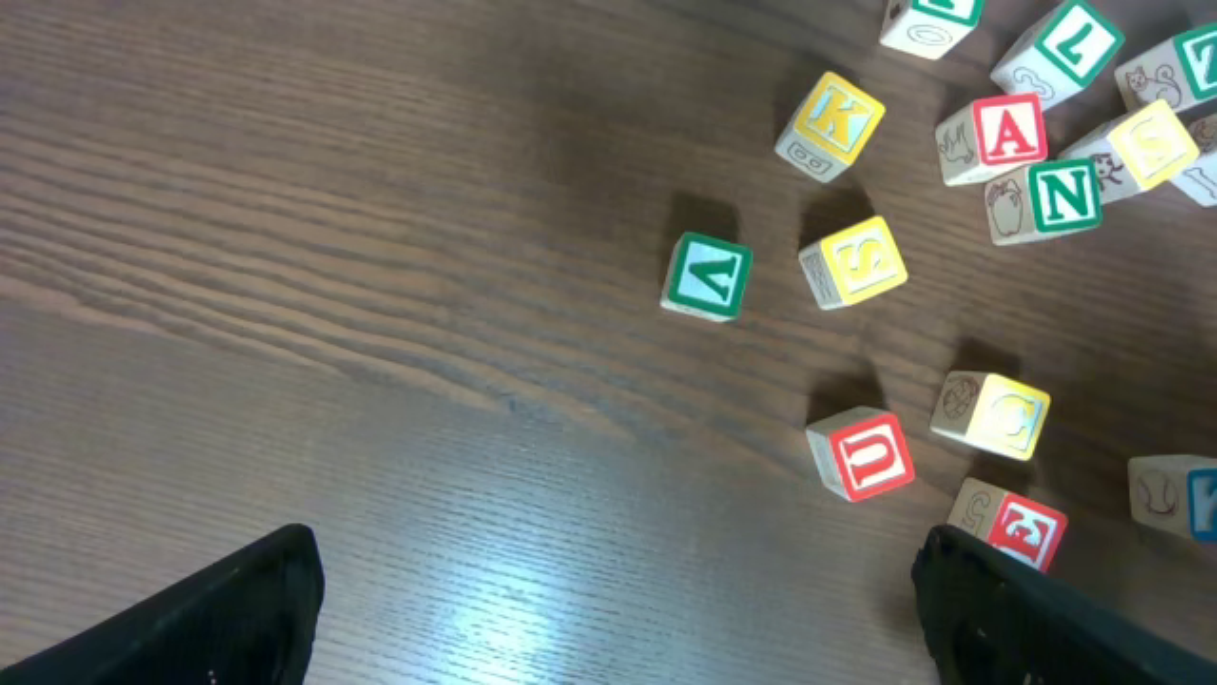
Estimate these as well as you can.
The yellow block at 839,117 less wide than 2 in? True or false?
true

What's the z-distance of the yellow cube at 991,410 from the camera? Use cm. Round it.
Looks like 26 cm.

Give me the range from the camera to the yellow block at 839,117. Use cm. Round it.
Looks like 26 cm.

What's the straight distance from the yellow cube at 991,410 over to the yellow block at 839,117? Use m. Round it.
That's roughly 0.14 m.

